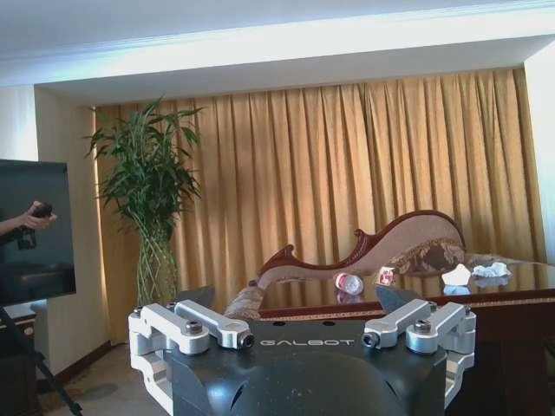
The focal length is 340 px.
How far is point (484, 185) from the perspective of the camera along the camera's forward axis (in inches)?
126.39

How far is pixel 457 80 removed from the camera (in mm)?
3280

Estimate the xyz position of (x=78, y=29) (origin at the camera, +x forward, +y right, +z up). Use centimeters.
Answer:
(229.6, -135.9, 124.8)

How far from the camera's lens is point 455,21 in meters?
2.44

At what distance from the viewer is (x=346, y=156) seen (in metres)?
3.26

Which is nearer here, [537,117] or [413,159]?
[537,117]

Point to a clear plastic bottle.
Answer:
[349,282]

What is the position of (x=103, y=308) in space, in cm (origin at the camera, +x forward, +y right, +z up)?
(321.9, -166.3, -90.6)

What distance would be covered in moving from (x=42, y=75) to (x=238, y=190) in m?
1.77

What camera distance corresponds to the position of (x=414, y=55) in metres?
2.59

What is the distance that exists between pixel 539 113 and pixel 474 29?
0.91 meters

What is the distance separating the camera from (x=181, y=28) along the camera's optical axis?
2.40 metres

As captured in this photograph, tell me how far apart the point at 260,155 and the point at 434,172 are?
167.7cm

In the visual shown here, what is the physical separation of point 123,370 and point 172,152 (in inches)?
70.85

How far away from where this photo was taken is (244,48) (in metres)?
2.49

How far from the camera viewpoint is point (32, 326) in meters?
2.12

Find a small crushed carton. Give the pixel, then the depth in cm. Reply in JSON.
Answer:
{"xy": [386, 275], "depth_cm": 120.1}

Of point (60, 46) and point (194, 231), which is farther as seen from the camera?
point (194, 231)

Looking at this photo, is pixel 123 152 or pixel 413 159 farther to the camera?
pixel 413 159
